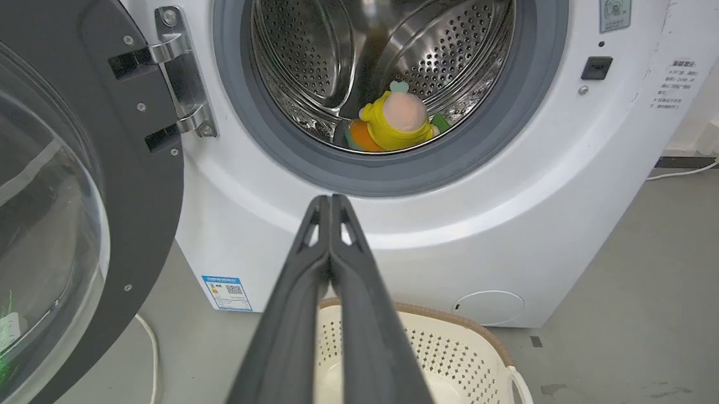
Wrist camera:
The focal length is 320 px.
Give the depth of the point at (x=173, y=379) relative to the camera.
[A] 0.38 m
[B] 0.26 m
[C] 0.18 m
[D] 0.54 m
[D] 0.54 m
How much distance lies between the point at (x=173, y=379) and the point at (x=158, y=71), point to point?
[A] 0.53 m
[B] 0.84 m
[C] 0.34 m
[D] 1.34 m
[A] 0.53 m
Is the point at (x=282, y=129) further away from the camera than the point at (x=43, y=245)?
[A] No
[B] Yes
[B] Yes
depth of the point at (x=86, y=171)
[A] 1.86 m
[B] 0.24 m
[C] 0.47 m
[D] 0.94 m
[B] 0.24 m
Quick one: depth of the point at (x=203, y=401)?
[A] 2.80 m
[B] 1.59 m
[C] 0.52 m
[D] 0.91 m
[C] 0.52 m
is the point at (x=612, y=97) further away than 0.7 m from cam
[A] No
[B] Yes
[A] No
